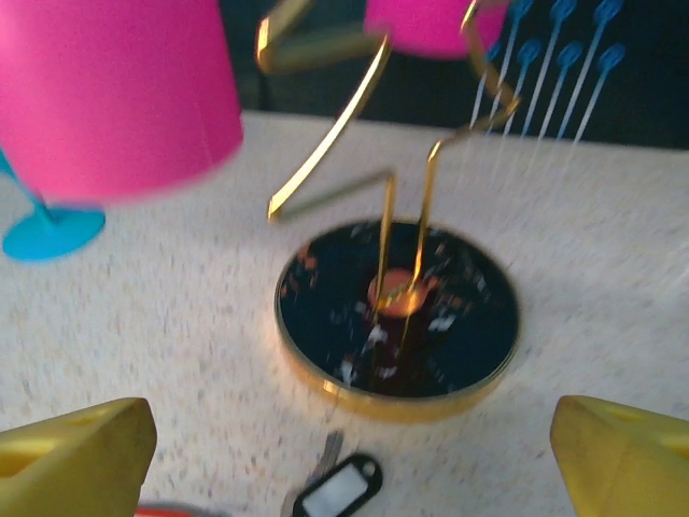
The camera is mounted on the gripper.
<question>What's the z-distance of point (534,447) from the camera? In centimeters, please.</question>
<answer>21.8 cm</answer>
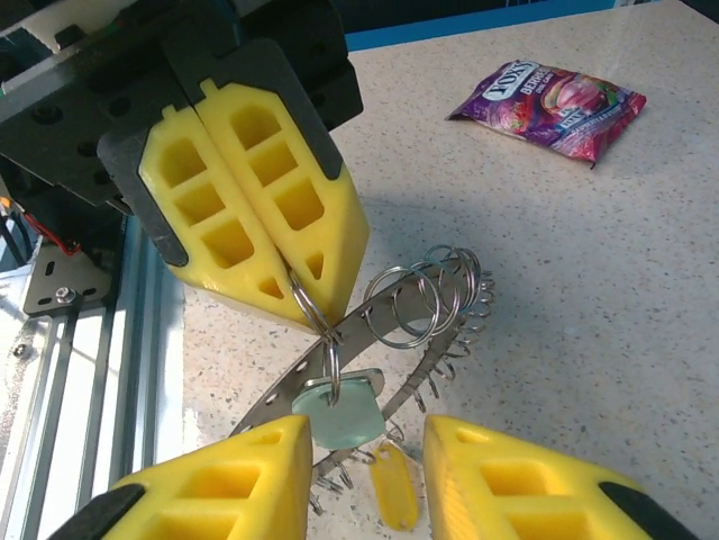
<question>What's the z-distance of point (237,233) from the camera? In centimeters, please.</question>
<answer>10.8 cm</answer>
